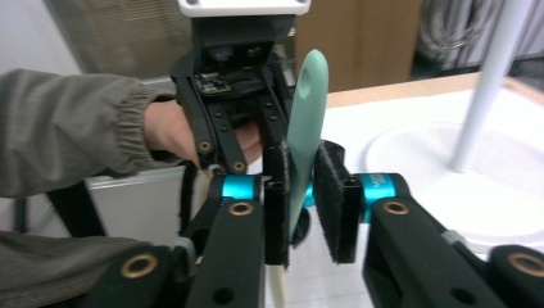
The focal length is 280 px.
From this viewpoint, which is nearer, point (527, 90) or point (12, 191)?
point (12, 191)

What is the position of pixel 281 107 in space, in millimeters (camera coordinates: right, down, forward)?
(6, -32, 192)

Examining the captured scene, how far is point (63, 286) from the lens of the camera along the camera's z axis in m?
0.311

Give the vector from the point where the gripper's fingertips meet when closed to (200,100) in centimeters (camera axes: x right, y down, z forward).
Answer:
(-5.4, -4.0, 6.3)

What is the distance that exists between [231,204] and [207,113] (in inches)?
4.50

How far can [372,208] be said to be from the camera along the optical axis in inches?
2.78

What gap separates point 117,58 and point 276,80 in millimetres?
2551

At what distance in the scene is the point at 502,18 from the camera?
231 mm

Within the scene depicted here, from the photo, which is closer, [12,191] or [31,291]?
[31,291]

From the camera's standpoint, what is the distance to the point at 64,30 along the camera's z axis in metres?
2.155

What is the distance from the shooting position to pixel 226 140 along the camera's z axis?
163mm

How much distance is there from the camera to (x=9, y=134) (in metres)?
0.284

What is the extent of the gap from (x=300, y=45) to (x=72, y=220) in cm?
170.5

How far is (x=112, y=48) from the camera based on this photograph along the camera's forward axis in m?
2.238

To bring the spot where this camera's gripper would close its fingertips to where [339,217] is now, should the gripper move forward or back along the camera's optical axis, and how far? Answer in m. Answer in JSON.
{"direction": "back", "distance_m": 0.032}

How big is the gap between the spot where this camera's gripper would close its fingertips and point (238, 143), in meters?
0.061

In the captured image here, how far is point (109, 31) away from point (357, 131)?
241.8cm

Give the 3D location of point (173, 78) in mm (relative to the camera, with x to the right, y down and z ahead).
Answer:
(-65, -50, 185)

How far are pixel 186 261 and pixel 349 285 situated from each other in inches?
8.41

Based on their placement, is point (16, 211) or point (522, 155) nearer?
point (522, 155)

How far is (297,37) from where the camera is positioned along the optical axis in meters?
1.831

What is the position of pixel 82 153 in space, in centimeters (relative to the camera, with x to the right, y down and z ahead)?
(-21.2, 0.0, 31.0)

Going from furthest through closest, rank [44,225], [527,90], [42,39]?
[42,39]
[44,225]
[527,90]

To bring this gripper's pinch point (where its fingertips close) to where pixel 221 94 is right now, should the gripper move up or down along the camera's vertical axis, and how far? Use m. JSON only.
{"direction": "up", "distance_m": 0.045}

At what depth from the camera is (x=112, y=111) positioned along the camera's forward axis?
0.283 m

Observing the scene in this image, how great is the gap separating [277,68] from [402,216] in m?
0.158

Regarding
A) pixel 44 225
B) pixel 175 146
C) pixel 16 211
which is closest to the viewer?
pixel 175 146
